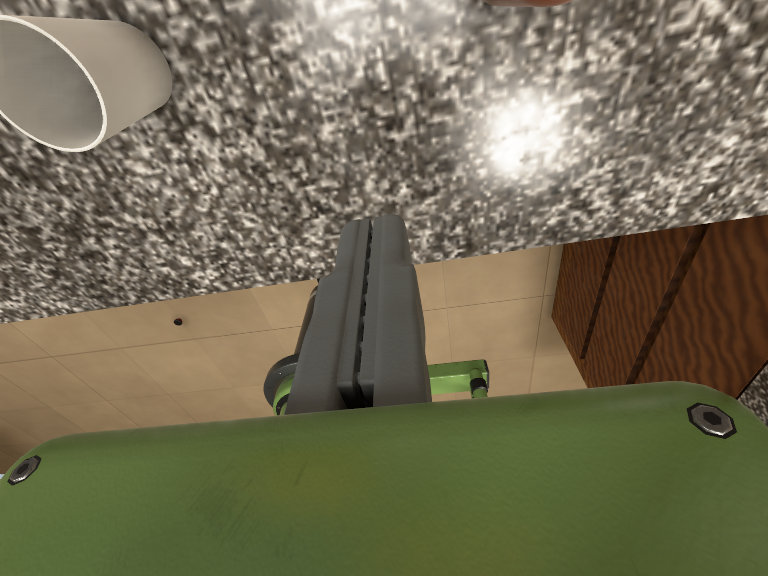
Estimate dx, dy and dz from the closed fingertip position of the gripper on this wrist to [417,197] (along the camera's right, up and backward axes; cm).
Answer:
(3.3, 5.6, -17.8)

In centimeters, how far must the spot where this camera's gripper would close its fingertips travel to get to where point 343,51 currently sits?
18.1

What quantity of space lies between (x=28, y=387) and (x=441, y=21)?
10.140 feet

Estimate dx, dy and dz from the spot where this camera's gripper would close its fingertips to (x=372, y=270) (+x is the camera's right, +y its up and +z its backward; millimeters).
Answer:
(-1, -24, 46)

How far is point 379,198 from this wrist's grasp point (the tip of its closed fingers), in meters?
0.19

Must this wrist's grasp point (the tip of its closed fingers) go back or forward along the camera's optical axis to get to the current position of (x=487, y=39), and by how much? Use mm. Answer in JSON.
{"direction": "forward", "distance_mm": 101}

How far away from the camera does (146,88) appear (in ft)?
0.76

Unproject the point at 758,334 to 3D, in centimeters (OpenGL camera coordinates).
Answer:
(65.3, -8.1, -59.6)

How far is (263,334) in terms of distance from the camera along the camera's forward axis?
180.6cm

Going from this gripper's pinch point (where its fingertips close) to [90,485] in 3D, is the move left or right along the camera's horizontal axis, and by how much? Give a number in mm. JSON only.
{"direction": "left", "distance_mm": 39}

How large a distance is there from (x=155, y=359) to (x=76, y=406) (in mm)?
911

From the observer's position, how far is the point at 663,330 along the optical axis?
0.84m

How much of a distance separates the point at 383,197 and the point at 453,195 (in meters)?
0.07

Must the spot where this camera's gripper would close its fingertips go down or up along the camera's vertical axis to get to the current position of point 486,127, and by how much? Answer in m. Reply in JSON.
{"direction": "up", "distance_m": 0.103}

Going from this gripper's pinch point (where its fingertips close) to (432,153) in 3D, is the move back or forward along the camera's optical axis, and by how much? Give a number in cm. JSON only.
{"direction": "forward", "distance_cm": 15.2}

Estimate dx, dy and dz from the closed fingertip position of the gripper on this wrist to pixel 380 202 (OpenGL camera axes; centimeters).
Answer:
(-0.1, 5.2, -18.2)

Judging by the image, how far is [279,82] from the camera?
0.26 m

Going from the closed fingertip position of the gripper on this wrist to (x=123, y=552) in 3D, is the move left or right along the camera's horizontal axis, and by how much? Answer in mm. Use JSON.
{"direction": "left", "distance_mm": 29}

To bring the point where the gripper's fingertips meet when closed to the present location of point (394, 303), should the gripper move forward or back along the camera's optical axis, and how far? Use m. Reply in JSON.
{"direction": "back", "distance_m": 0.060}

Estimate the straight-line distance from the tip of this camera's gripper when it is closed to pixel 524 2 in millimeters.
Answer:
128
